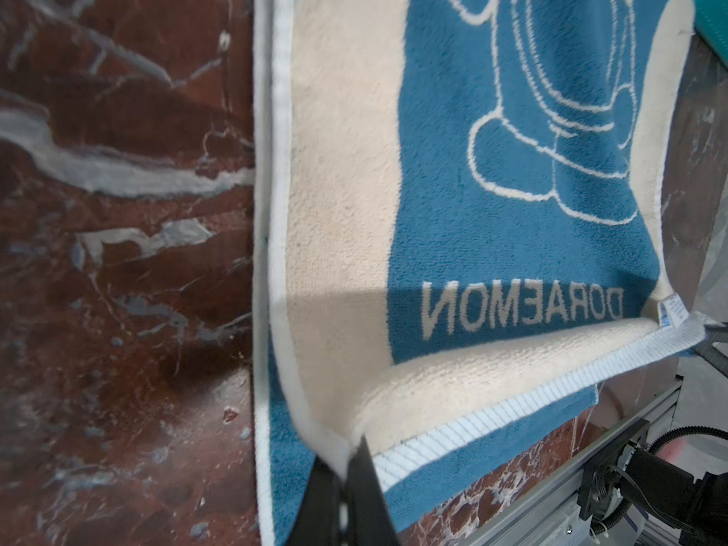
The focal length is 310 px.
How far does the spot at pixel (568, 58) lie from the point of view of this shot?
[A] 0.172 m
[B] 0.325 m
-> A
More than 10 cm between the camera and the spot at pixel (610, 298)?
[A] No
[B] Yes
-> B
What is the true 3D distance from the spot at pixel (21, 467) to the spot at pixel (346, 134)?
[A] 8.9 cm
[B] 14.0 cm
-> B
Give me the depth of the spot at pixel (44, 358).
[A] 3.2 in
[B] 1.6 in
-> A
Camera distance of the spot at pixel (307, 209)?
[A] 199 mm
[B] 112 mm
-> B
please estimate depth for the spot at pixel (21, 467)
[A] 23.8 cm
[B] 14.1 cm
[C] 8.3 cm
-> C
